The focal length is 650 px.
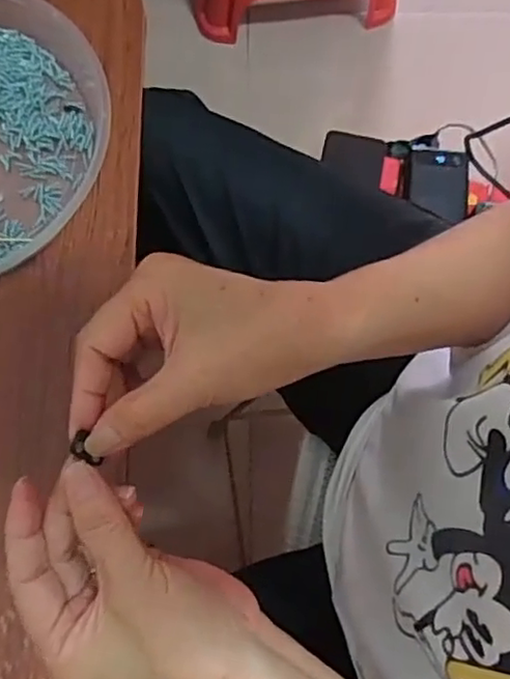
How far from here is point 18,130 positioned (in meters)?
0.443

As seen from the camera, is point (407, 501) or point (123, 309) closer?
point (123, 309)

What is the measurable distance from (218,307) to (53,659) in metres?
0.162

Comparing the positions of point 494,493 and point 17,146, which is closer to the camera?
point 494,493

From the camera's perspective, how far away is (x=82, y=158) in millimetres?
442

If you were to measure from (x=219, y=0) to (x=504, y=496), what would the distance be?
1.044 metres

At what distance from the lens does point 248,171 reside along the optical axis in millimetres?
501

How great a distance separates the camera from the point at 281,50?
1.187m

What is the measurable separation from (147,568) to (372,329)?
0.467ft

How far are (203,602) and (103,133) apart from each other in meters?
0.296

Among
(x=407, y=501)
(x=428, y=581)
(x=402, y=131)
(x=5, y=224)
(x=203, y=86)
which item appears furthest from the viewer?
(x=402, y=131)

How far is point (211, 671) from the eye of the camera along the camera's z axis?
0.252 m

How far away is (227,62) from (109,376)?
103.6 cm

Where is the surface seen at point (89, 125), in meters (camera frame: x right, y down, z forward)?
(-0.116, -0.148, 0.446)

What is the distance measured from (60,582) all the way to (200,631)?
6.5 centimetres

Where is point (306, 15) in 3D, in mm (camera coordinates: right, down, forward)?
(82, -554, 1153)

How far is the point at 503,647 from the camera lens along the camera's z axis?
254 mm

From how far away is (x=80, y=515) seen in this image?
26.7 cm

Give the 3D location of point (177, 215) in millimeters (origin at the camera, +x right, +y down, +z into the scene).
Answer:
(-60, -93, 490)

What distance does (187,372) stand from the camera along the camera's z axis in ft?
0.875

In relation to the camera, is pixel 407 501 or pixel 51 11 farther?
pixel 51 11

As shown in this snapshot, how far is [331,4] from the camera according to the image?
45.13 inches

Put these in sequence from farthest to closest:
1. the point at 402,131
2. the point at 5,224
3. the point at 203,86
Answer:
the point at 402,131
the point at 203,86
the point at 5,224
